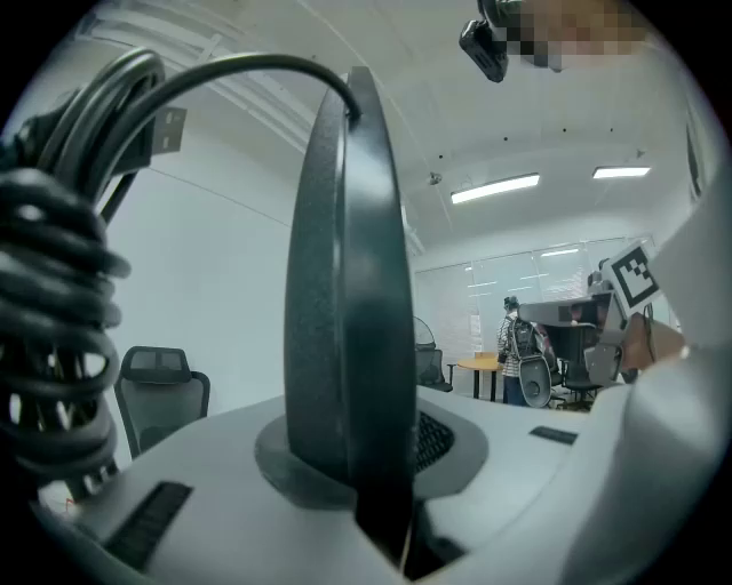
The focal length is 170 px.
1. Pixel (249, 206) — depth? Reply in plain English.
Its depth is about 0.40 m.
2. Please tell me the depth of pixel (454, 280) as seen from the camera. Reply in plain English.
Approximately 2.38 m.
3. Distance of pixel (221, 353) from camera < 0.7 m? (Y/N)
Y.
4. How much distance separates the camera from pixel (456, 349)? Reply in plain English.
Somewhere near 2.26 m.
5. Which one is less deep in the scene, pixel (206, 291) or pixel (415, 207)? Reply in plain English.
That would be pixel (206, 291).
